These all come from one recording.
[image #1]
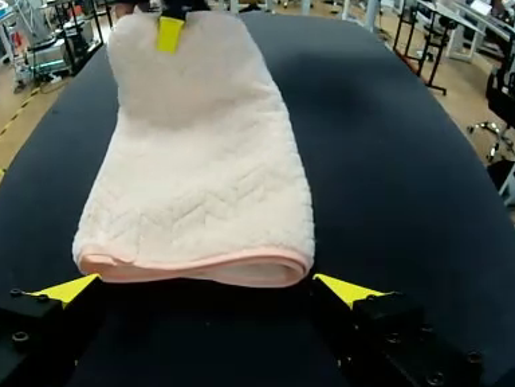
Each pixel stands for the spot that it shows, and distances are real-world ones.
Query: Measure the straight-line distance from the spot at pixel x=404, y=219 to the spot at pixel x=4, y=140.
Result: ~82 inches
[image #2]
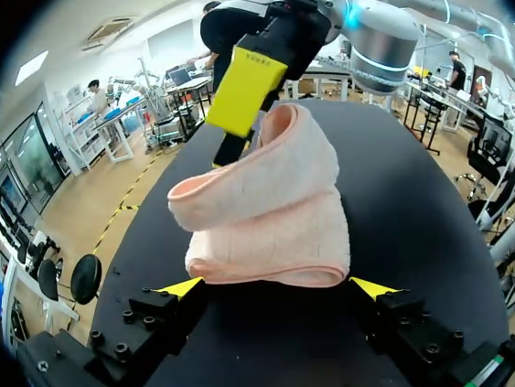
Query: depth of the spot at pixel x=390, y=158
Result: Depth: 14 inches.
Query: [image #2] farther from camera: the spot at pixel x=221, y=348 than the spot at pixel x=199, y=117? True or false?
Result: false
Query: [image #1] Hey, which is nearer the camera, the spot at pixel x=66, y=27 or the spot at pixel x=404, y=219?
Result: Should be the spot at pixel x=404, y=219.
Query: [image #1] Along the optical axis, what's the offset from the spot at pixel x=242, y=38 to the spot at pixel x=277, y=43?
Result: Around 10 inches deeper.
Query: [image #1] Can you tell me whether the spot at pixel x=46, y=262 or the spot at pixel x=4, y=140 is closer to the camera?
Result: Closer: the spot at pixel x=46, y=262
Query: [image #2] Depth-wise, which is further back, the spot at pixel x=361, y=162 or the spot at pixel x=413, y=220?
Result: The spot at pixel x=361, y=162.
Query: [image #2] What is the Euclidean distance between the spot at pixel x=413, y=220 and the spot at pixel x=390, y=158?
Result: My estimate is 7 inches.
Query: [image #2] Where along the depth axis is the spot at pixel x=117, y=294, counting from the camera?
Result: Its depth is about 8 inches.
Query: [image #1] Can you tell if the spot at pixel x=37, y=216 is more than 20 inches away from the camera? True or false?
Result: false
